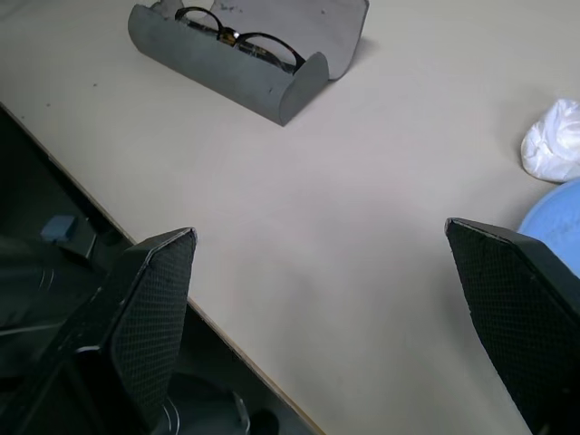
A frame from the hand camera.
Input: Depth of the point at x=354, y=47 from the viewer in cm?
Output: about 29.1 centimeters
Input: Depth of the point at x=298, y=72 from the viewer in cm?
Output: about 23.6 centimeters
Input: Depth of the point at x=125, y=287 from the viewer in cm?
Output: about 6.4 centimeters
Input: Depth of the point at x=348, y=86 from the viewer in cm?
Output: about 27.6 centimeters
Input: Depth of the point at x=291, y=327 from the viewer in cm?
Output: about 17.4 centimeters
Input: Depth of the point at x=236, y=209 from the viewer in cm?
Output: about 21.3 centimeters
